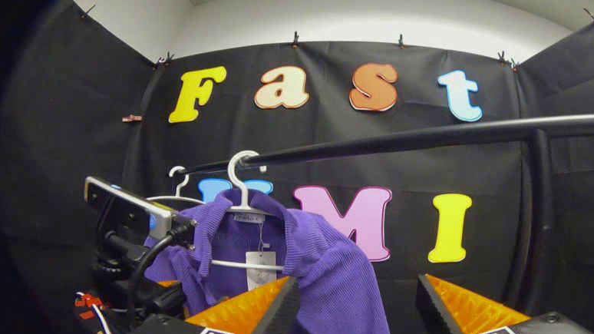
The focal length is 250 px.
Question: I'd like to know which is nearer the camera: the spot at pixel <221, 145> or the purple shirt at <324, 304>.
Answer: the purple shirt at <324, 304>

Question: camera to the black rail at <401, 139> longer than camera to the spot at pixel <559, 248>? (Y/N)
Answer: N

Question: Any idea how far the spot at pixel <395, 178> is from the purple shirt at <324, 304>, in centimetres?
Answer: about 65 centimetres

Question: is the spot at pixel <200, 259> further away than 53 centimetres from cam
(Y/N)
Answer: N

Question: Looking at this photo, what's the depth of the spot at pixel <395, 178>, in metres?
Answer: about 0.84 metres

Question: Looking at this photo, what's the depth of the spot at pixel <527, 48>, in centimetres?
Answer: about 95 centimetres

